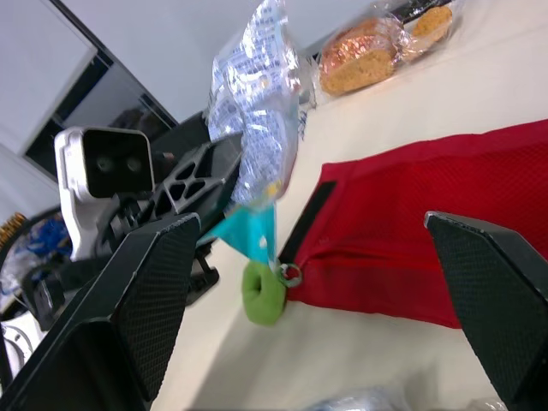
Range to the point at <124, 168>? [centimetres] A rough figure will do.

19

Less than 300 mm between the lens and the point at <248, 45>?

yes

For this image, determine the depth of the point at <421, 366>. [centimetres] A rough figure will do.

20

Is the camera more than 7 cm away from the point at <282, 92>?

yes

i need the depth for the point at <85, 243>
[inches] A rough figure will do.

7

